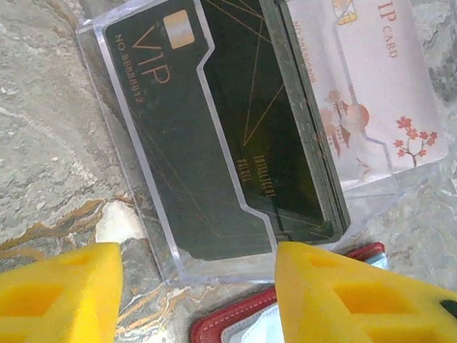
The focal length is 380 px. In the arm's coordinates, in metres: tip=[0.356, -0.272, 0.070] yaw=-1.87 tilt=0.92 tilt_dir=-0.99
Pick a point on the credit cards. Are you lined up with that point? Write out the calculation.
Credit cards: at (212, 120)
Going straight down, the gripper lands at: (103, 245)
Offset right in the image ≈ 0.021 m
Offset up in the image ≈ 0.042 m
Image right, in the arm's axes = (cos(yaw), sin(yaw)) = (cos(-1.87), sin(-1.87)) = (-0.295, -0.956)
Image up, in the arm's axes = (-sin(yaw), cos(yaw)) = (0.956, -0.295)
Move = offset right × image right + offset up × image up = 0.021 × (-0.295, -0.956) + 0.042 × (0.956, -0.295) = (0.034, -0.032) m
Target = tip + move = (0.356, -0.272) + (0.034, -0.032) = (0.390, -0.304) m
Length of the move = √(0.034² + (-0.032)²) = 0.047 m
Lined up (within 0.02 m)? 0.047 ≥ 0.02, so no
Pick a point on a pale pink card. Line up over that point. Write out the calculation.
Pale pink card: at (382, 81)
Going straight down, the gripper lands at: (103, 245)
Offset right in the image ≈ 0.101 m
Offset up in the image ≈ 0.067 m
Image right, in the arm's axes = (cos(yaw), sin(yaw)) = (cos(-1.87), sin(-1.87)) = (-0.295, -0.956)
Image up, in the arm's axes = (-sin(yaw), cos(yaw)) = (0.956, -0.295)
Move = offset right × image right + offset up × image up = 0.101 × (-0.295, -0.956) + 0.067 × (0.956, -0.295) = (0.034, -0.116) m
Target = tip + move = (0.356, -0.272) + (0.034, -0.116) = (0.390, -0.388) m
Length of the move = √(0.034² + (-0.116)²) = 0.121 m
Lined up before the move (within 0.02 m)? 0.121 ≥ 0.02, so no
